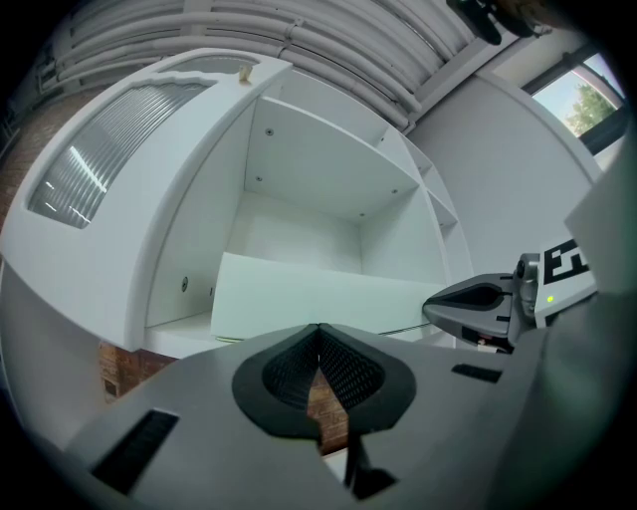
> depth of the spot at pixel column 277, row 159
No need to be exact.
11 inches
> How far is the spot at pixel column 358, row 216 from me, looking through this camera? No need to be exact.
18 inches
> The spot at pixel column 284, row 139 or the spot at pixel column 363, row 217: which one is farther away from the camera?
The spot at pixel column 363, row 217
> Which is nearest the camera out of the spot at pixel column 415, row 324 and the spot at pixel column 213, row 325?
The spot at pixel column 213, row 325
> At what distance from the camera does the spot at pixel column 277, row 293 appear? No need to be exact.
4 inches
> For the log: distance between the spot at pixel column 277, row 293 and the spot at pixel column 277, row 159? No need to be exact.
11 inches
